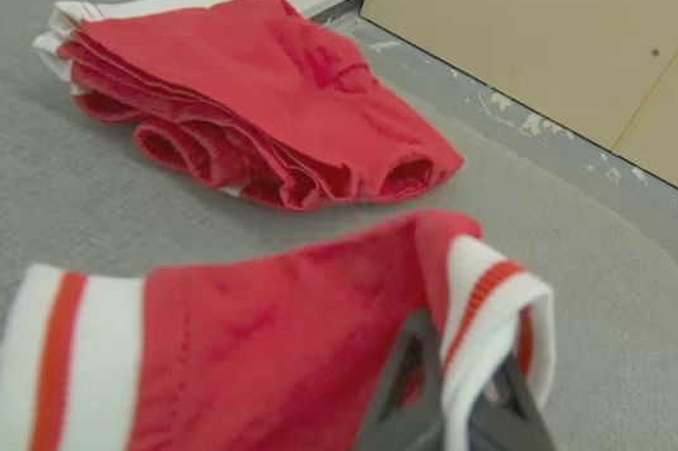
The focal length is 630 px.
Q1. Could you tell me how long the garment seen at column 263, row 113 is in the real world? [inches]
A1. Around 6.5 in, longest side.

Q2. What's the depth to the garment seen at column 263, row 113? [inches]
A2. The garment seen at column 263, row 113 sits about 10.1 in away.

